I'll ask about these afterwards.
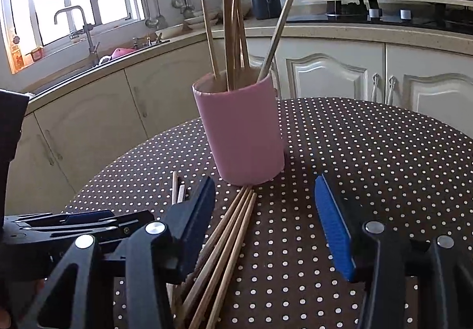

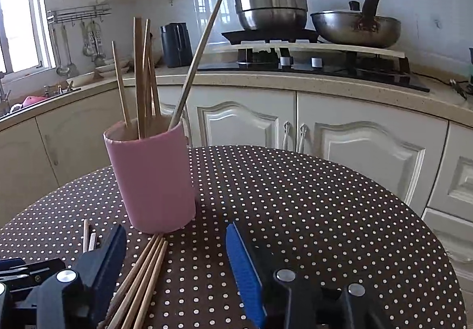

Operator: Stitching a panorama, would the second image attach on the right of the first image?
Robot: yes
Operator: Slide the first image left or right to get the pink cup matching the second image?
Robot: left
